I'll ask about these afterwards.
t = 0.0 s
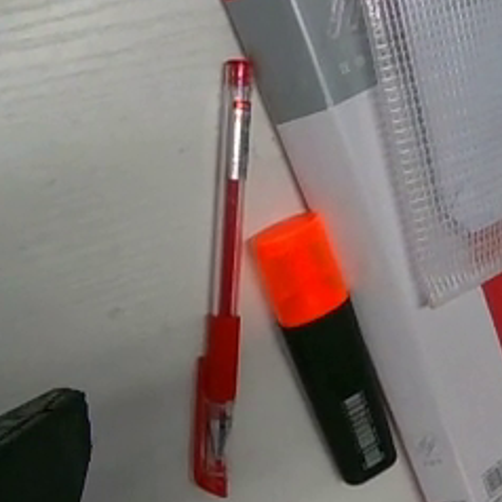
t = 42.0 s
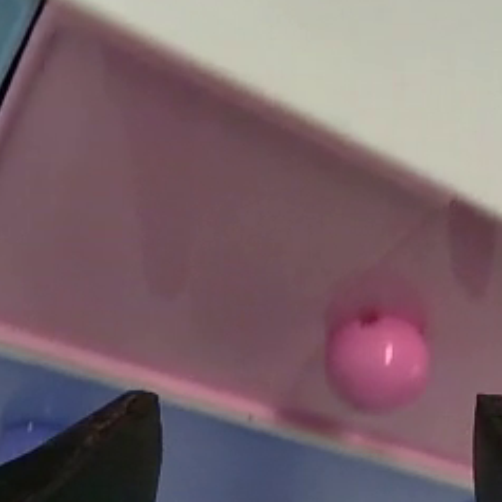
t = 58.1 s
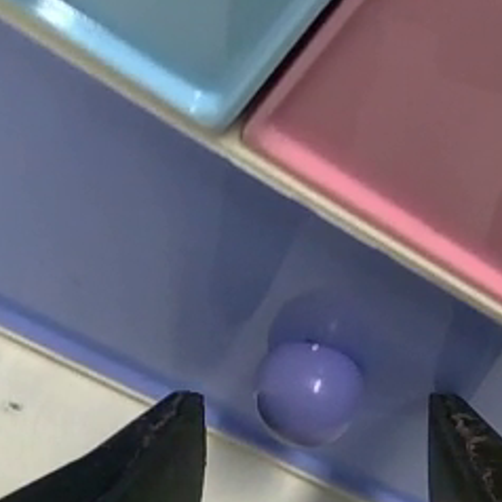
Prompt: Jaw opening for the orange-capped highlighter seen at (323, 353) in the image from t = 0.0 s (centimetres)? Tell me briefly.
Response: 2.7 cm, roughly.

